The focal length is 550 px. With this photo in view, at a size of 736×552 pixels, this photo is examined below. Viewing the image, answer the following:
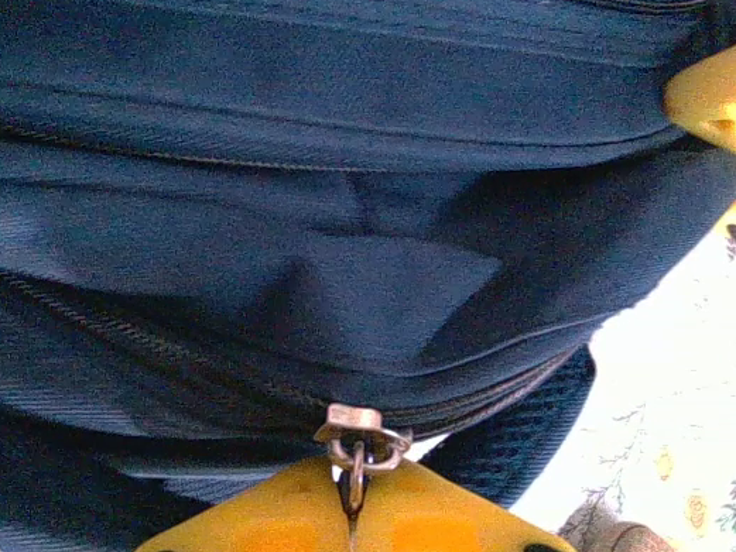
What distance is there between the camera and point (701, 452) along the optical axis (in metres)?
0.33

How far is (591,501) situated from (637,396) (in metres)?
0.07

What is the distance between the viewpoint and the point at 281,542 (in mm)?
70

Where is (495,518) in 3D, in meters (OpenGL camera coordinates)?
(0.016, -0.031, -0.070)

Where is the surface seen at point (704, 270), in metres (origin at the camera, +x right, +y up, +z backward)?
(0.220, 0.004, -0.369)

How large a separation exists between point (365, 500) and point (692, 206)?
104 millimetres

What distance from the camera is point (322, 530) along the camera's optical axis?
0.07 metres

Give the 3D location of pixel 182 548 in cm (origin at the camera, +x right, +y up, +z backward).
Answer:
(-2.2, -3.2, -6.3)

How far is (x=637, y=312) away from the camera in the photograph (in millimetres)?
319

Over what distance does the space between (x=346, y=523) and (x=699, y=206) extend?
0.11m

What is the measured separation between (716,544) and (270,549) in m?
0.35

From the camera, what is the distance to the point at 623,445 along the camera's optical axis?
0.955 ft

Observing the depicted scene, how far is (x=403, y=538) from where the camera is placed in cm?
6.9

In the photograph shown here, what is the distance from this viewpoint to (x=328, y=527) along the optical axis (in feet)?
0.22

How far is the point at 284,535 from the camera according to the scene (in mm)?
70

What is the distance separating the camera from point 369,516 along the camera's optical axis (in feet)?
0.23
